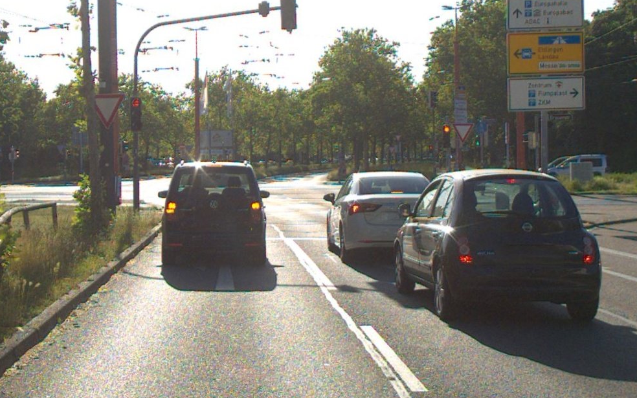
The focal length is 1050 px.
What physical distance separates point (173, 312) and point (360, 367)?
3.54m

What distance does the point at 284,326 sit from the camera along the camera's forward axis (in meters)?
10.4

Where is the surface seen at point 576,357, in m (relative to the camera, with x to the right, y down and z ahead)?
(2.13, 1.25, 8.90)

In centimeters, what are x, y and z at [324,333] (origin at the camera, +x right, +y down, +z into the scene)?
(4, 121, 990)

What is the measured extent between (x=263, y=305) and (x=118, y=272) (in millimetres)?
4018

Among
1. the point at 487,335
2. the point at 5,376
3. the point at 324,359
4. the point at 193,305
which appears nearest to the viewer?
the point at 5,376

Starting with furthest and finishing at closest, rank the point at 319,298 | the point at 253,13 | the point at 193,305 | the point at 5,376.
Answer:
the point at 253,13 → the point at 319,298 → the point at 193,305 → the point at 5,376

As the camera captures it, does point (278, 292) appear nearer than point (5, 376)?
No

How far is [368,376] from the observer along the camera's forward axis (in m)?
7.97

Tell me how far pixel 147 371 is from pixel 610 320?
538 cm

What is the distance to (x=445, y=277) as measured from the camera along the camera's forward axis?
1109 centimetres

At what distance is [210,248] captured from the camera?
1665 cm

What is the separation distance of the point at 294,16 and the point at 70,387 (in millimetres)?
18885

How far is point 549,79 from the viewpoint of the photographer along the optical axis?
31560mm

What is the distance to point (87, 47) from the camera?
807 inches

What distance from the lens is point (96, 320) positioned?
10.6 meters

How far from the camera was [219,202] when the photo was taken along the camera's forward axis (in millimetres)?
16583

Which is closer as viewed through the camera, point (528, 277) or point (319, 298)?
point (528, 277)

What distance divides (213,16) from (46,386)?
1950 cm

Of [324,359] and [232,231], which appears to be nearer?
[324,359]

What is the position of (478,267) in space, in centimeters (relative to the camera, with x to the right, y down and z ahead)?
(161, 66, 1076)

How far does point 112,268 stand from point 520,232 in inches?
248

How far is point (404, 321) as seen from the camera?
10.9m
